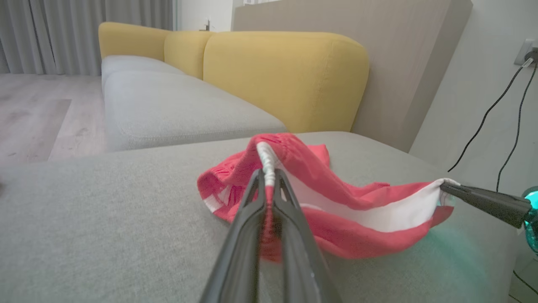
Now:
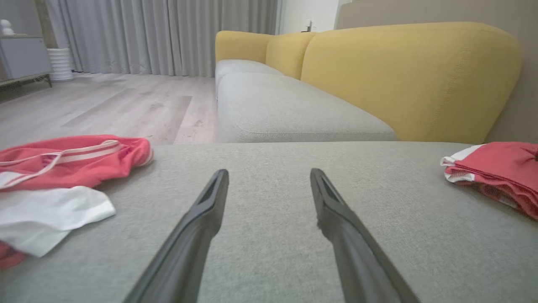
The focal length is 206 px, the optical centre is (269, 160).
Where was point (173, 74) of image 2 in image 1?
[43, 72]
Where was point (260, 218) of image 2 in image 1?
[134, 226]
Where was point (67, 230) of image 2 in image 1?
out of view
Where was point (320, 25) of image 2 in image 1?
[217, 24]
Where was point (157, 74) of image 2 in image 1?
[19, 73]
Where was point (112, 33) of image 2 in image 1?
out of view
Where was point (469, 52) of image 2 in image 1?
[331, 58]
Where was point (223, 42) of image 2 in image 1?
[108, 36]
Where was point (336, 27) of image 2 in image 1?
[232, 29]
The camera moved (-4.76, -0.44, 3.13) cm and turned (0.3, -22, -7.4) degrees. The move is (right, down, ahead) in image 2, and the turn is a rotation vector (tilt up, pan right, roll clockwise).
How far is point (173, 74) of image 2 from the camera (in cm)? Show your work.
In image 1: (43, 72)
Lens distortion: too large to triangulate
Estimated depth ≈ 322.8 cm
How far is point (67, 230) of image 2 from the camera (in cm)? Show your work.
In image 1: out of view, so can't triangulate
Estimated depth ≈ 17.0 cm
